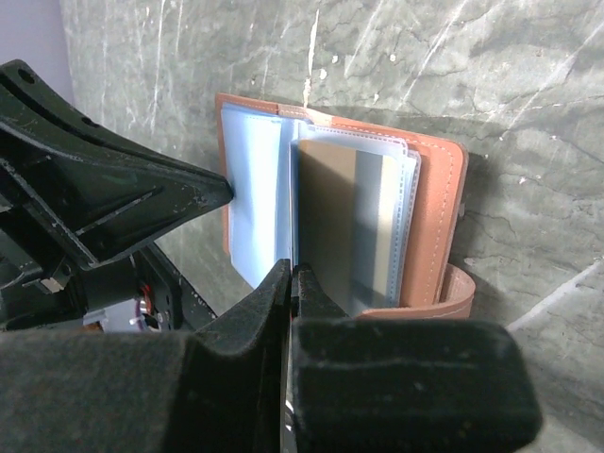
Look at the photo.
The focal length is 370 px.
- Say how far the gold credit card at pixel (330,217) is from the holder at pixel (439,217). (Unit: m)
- My estimate is 0.048 m.
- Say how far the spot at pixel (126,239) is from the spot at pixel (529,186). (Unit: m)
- My estimate is 0.193 m.
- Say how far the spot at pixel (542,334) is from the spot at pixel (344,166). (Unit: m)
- My estimate is 0.084 m.
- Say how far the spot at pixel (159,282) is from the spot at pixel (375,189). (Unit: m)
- My estimate is 0.292 m.
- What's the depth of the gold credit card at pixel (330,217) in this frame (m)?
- It's about 0.151 m away.
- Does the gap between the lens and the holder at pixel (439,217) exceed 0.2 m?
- no
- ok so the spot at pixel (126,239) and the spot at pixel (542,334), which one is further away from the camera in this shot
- The spot at pixel (126,239), by depth.
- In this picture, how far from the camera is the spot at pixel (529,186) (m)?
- About 0.106 m.
